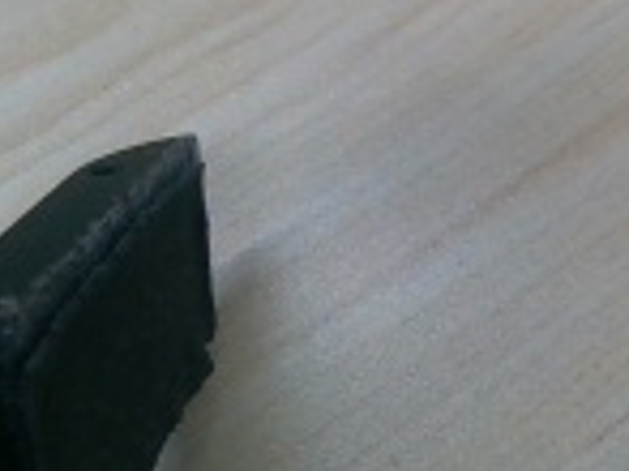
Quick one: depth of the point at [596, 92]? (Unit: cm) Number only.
11.9
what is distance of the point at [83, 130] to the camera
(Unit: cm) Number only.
13.3
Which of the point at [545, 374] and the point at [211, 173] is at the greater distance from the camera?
point at [211, 173]
